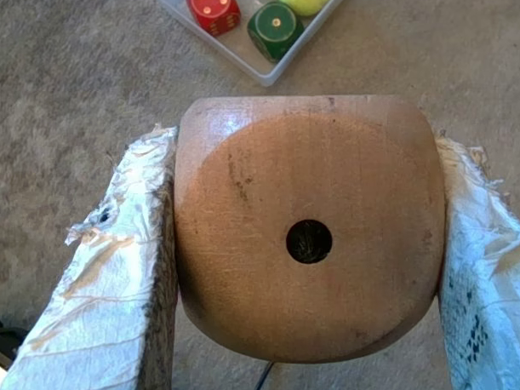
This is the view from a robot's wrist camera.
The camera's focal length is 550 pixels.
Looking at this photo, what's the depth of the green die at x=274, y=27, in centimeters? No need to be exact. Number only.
60
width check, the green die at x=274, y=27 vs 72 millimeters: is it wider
no
